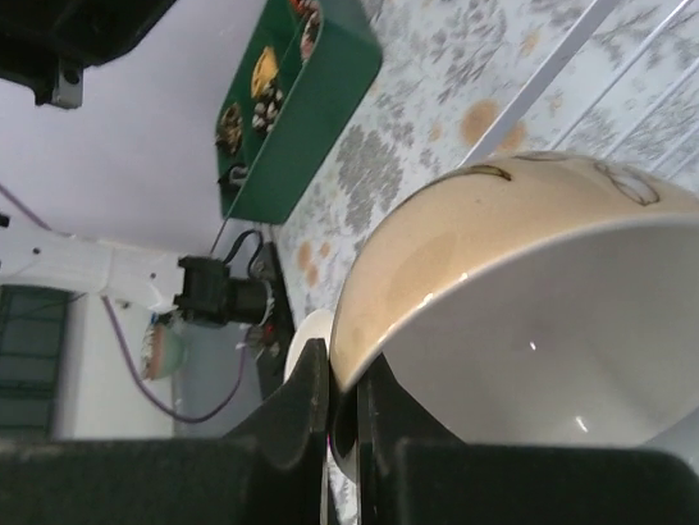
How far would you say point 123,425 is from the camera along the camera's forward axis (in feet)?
7.79

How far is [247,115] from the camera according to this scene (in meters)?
0.77

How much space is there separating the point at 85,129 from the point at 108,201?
5.65 inches

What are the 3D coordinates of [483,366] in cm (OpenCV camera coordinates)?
(4.9, 3.8, 18.1)

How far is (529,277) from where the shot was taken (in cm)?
16.8

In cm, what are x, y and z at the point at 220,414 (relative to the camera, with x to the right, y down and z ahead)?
(-21.2, 25.0, 81.7)

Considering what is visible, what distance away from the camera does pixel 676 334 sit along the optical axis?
0.503ft

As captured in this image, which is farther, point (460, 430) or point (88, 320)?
point (88, 320)

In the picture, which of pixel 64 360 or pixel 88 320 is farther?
pixel 88 320

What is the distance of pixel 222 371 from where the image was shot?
2.779 feet

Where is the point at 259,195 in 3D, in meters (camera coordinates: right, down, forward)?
(-0.116, -0.086, 0.652)

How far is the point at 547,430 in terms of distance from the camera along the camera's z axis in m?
0.17

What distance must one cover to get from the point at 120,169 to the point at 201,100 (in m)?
0.19

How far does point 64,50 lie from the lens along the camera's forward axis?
0.598 feet

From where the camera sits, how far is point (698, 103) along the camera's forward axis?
269 millimetres

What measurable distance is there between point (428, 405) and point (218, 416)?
731 mm

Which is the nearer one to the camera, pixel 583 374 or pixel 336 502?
pixel 583 374

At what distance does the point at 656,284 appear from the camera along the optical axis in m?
0.15

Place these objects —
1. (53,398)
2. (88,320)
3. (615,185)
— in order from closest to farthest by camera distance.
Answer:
1. (615,185)
2. (53,398)
3. (88,320)

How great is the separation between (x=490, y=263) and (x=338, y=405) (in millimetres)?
44

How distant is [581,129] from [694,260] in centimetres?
22.0

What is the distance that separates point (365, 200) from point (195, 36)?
38.7cm

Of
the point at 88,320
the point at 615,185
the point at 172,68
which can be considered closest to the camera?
the point at 615,185
